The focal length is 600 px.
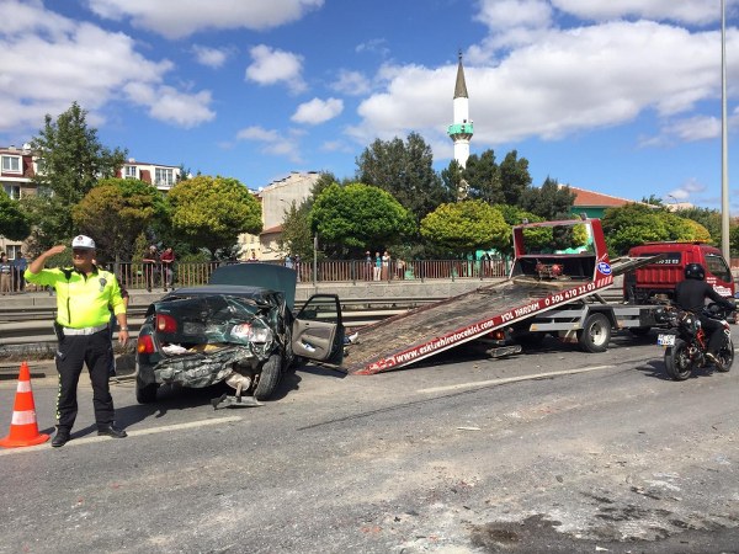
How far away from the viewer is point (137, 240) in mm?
30906

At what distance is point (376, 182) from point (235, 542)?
147ft

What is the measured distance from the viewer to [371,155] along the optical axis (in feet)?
160

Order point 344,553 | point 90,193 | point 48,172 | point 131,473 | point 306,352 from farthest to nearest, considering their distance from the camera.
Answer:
point 48,172 → point 90,193 → point 306,352 → point 131,473 → point 344,553

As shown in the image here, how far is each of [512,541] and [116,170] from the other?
38.2 m

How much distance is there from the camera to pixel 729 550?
3.49m

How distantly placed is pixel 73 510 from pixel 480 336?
7.02 m

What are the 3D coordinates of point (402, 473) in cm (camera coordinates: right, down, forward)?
(26, 156, 474)

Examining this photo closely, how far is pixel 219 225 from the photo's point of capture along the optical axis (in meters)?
30.9

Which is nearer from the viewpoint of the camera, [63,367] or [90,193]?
[63,367]

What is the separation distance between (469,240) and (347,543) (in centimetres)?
3224

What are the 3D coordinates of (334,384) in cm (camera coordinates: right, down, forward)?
(-50, 152, 842)

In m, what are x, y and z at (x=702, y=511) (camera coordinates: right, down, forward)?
(2.27, 1.60, 4.06)

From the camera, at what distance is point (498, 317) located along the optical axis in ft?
32.6

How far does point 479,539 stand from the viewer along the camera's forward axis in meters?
3.59

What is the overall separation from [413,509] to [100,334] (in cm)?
343

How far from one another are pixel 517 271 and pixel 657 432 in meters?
7.22

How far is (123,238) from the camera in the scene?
3011cm

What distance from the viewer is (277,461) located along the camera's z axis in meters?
5.07

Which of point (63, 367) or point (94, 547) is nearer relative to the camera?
point (94, 547)

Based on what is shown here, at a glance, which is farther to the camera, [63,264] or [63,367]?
[63,264]

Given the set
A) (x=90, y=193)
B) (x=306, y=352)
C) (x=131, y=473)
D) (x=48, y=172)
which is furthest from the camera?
(x=48, y=172)

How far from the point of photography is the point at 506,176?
160 feet
